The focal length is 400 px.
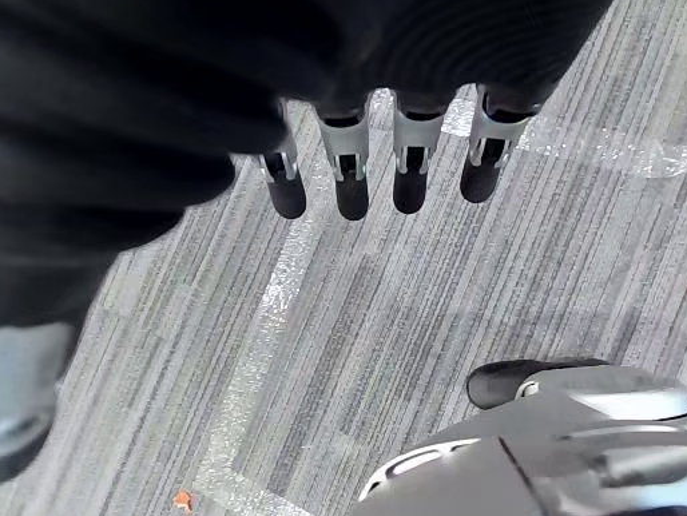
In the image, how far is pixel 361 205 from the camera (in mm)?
174

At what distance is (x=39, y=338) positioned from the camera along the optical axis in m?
0.08

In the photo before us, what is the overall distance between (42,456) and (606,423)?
91.8 centimetres

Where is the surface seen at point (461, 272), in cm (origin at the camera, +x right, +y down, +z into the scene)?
(16.8, 2.1, 57.3)

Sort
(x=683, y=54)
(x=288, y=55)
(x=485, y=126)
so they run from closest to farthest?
(x=288, y=55) < (x=485, y=126) < (x=683, y=54)

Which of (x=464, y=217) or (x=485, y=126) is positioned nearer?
(x=485, y=126)

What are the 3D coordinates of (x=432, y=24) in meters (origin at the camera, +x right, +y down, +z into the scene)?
(0.015, -0.040, 0.072)

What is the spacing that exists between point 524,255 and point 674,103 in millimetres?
272

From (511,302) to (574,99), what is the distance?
0.30 meters

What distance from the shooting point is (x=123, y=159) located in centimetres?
6.2

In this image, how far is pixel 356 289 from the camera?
612mm

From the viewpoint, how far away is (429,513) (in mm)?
117

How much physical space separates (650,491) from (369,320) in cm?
49.6

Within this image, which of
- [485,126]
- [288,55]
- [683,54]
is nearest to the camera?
[288,55]

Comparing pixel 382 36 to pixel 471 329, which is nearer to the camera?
pixel 382 36

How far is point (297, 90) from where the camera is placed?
0.07 metres

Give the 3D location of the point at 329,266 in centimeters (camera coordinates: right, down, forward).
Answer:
(-2.2, 1.4, 63.2)

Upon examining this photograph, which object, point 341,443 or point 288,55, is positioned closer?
point 288,55

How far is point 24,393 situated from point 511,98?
0.415 ft

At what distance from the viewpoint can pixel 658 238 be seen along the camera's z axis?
51.5 cm

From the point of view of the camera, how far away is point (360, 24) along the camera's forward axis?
0.07 metres

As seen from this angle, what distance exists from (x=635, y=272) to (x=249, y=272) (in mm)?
552

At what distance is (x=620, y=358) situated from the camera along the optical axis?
502mm
